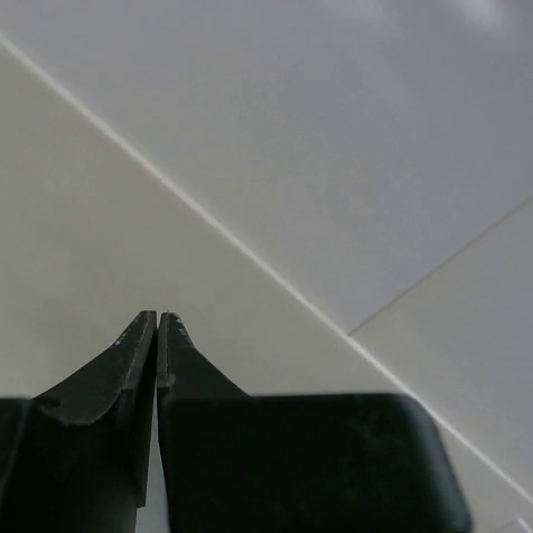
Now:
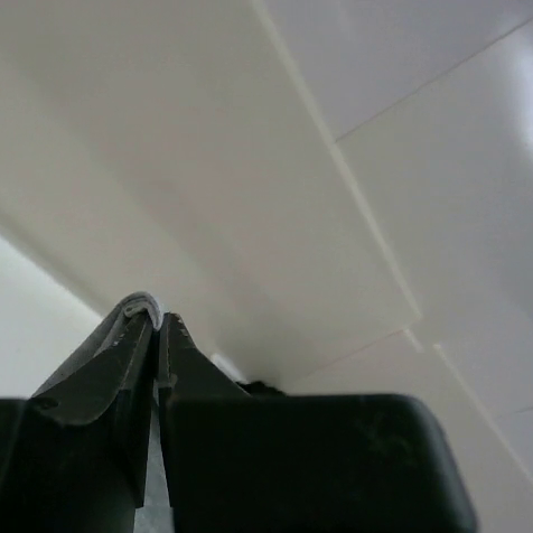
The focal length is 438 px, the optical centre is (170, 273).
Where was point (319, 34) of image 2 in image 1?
[295, 237]
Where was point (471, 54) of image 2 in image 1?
[500, 222]
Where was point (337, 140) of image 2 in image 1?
[351, 336]
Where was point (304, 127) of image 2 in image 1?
[302, 333]
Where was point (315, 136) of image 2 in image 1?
[319, 340]
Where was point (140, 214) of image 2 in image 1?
hidden
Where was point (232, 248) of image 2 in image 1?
hidden
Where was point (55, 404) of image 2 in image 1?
on the gripper
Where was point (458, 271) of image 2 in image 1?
out of view
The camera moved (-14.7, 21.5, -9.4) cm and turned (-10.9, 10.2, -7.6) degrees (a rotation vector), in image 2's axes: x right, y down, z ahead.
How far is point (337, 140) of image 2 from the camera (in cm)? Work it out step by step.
In image 1: (351, 336)
Lens distortion: small
Corrected for the turn = (351, 336) rotated by (10.9, -10.2, 7.6) degrees = (260, 268)
Disparity in y = 268 - 140 = 128 px
Pixels from centre = 268 - 273 = -5 px
Depth = (focal length · move down - pixels from centre · move ahead) / disparity = (438 · 21.5 - (-5) · (-9.4)) / 128 = (9417 - 47) / 128 = 9370 / 128 = 73.2 cm
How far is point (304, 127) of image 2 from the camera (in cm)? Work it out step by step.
In image 1: (302, 333)
Lens distortion: small
Corrected for the turn = (302, 333) rotated by (10.9, -10.2, 7.6) degrees = (216, 260)
Disparity in y = 260 - 127 = 133 px
Pixels from centre = 260 - 273 = -13 px
Depth = (focal length · move down - pixels from centre · move ahead) / disparity = (438 · 21.5 - (-13) · (-9.4)) / 133 = (9417 - 122.2) / 133 = 9294.8 / 133 = 69.9 cm
